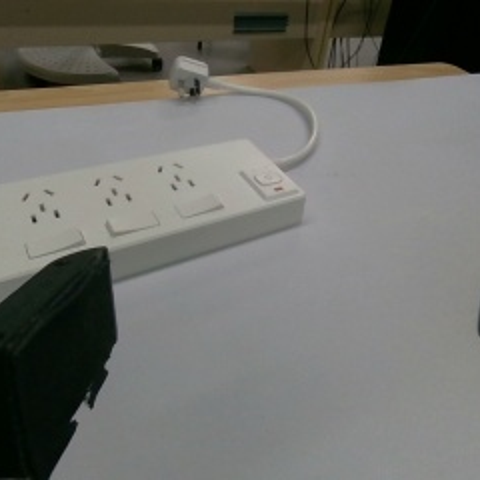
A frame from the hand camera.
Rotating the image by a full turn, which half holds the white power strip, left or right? left
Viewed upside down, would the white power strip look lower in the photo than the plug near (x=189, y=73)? no
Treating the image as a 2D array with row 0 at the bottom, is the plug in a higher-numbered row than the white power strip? yes
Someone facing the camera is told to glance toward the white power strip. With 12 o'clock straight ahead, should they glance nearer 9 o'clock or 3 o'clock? 3 o'clock
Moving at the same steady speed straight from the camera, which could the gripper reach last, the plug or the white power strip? the plug
